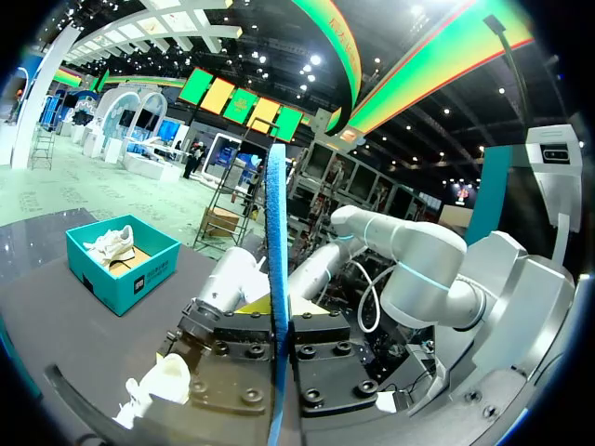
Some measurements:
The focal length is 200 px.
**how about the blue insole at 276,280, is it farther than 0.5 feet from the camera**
No.

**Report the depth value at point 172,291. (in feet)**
Around 1.9 feet.

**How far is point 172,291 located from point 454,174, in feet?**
Around 25.5 feet.

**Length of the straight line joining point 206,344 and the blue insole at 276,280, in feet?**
Around 1.2 feet.

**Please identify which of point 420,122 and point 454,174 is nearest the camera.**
Point 420,122.

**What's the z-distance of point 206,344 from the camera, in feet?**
Around 1.0 feet.

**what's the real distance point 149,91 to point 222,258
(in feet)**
Around 19.9 feet.

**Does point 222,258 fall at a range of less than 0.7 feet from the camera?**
No.

